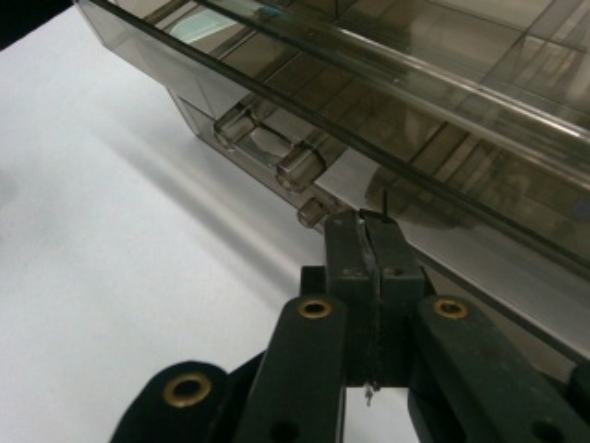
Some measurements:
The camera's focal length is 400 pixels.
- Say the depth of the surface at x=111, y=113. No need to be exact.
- 27 cm.
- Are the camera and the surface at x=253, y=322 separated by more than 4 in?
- Yes.
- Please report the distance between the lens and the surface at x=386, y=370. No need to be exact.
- 8 cm.
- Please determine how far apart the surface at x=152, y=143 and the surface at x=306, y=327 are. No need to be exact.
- 21 cm.
